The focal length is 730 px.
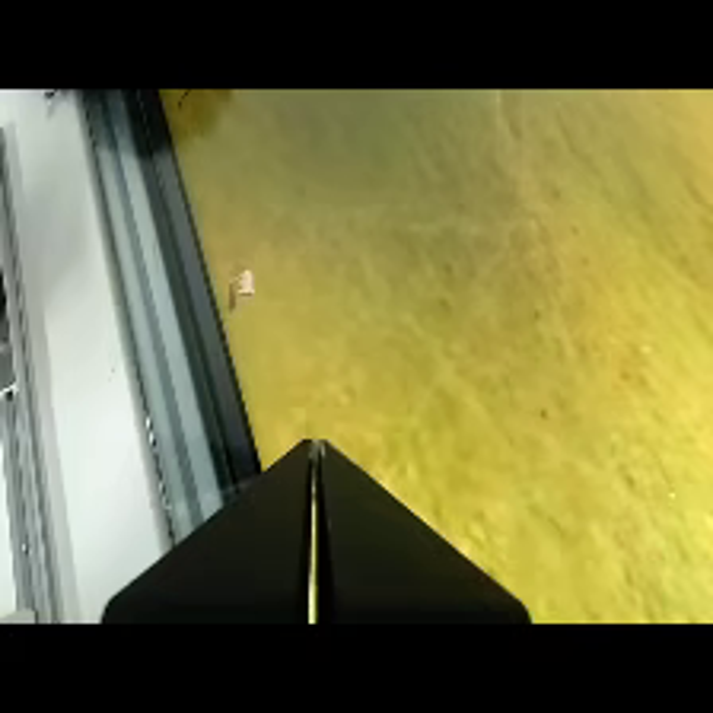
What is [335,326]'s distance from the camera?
487 mm

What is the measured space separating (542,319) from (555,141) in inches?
5.29

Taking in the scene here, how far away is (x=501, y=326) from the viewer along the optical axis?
1.450ft

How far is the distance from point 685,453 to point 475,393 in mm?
114

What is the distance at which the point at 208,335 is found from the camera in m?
0.525

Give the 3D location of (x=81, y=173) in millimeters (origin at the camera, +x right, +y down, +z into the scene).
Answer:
(-203, -198, 651)

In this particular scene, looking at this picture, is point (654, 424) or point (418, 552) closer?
point (418, 552)

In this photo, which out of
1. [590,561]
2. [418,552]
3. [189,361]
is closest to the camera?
[418,552]

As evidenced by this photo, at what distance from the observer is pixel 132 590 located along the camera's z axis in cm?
9.8

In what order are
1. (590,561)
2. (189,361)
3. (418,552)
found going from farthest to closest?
(189,361) > (590,561) > (418,552)

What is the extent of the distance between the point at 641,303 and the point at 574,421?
0.080 m

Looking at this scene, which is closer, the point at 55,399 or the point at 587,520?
the point at 587,520

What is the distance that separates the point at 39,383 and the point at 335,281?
24.1 centimetres

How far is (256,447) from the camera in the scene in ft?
1.545

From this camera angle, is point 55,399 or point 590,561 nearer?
point 590,561

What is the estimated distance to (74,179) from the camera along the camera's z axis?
650 millimetres

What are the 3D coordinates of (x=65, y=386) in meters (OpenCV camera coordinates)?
(-0.184, -0.006, 0.552)

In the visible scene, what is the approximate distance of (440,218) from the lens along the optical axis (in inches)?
19.29

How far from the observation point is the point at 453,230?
48.3 cm

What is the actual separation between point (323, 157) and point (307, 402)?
0.203m

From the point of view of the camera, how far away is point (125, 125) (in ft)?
2.157

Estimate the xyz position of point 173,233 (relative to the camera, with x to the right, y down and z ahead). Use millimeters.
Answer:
(-108, -128, 581)

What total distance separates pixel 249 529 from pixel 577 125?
1.492 ft
